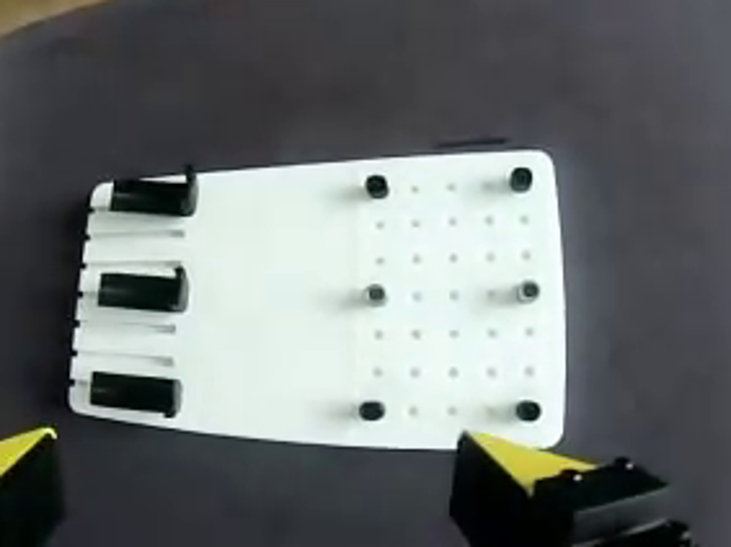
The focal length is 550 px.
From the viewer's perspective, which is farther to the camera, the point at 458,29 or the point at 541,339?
the point at 458,29

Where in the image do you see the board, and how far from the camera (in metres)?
[448, 298], 0.287 metres

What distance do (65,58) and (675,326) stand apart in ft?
1.61

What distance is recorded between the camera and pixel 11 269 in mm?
354

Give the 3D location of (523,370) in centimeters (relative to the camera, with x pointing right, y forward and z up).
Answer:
(8.2, 27.2, -5.0)

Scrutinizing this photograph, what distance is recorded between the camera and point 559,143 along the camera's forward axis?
0.981 feet

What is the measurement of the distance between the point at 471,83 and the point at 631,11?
0.431ft

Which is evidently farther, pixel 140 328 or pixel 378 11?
pixel 378 11

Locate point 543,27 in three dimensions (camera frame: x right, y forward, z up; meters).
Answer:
(0.120, 0.315, 0.155)

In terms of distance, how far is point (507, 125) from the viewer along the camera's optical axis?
0.31 metres

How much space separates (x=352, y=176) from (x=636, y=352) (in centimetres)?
18.8

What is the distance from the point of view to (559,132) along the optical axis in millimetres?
300

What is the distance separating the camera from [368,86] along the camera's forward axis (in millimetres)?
329

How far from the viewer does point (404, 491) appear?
276mm

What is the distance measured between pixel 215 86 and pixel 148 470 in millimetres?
260

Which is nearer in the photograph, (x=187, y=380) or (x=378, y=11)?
(x=187, y=380)

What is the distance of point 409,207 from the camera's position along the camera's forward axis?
0.30 metres

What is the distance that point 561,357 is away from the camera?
0.27 metres
